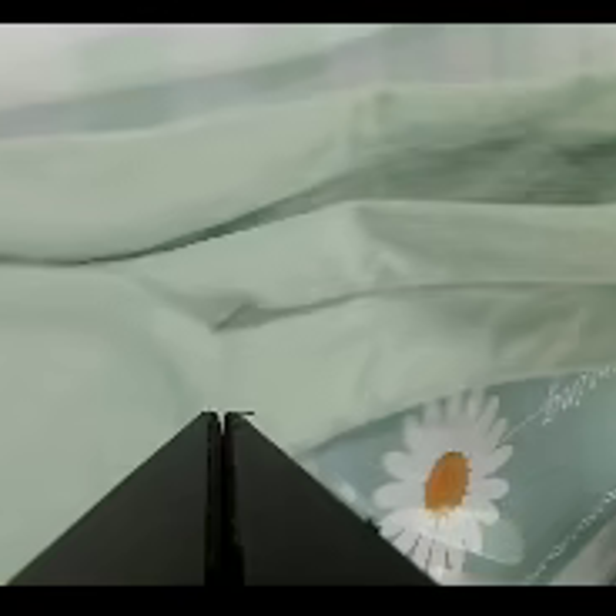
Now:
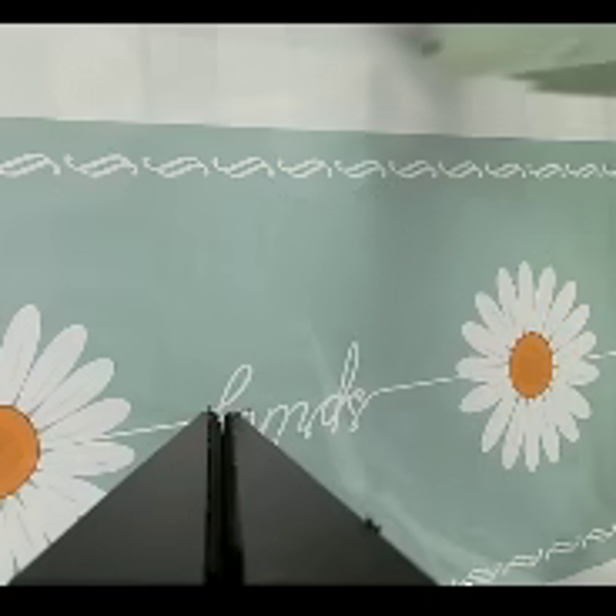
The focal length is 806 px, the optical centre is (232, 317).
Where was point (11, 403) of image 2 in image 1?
out of view
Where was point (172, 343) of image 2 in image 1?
out of view
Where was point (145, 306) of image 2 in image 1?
out of view
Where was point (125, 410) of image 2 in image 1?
out of view
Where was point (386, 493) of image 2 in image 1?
out of view
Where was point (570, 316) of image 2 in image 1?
[487, 424]
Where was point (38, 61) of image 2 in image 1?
out of view
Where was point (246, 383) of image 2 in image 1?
out of view
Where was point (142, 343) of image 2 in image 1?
out of view
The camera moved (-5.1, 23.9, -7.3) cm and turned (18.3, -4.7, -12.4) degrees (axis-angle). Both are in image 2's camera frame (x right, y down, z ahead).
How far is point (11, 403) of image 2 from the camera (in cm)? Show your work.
Match in image 1: out of view, so can't triangulate
Estimated depth ~ 31.7 cm
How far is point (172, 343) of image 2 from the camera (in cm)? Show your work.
Match in image 1: out of view, so can't triangulate
Estimated depth ~ 35.1 cm
